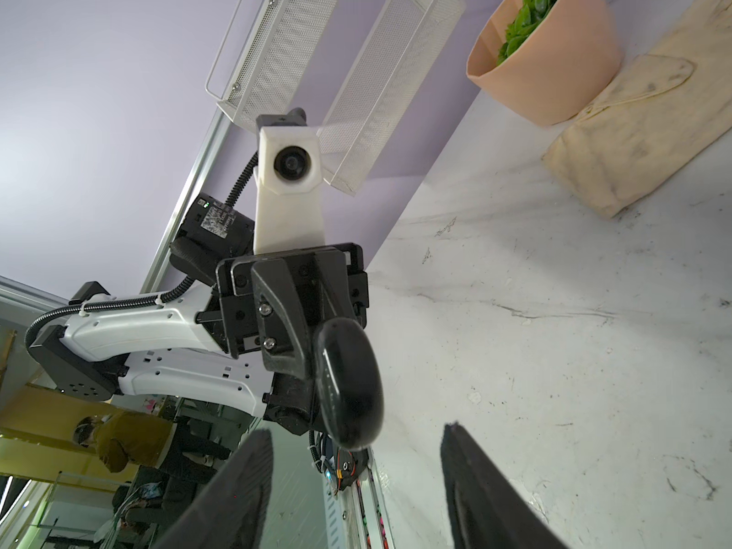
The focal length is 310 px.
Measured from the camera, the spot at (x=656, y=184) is 10.9 inches away.
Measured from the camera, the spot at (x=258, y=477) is 3.3 inches away.
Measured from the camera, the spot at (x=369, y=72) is 22.1 inches away.
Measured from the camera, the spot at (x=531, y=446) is 11.0 inches away.
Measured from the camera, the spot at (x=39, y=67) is 18.5 inches away.
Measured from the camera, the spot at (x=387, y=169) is 26.5 inches away.
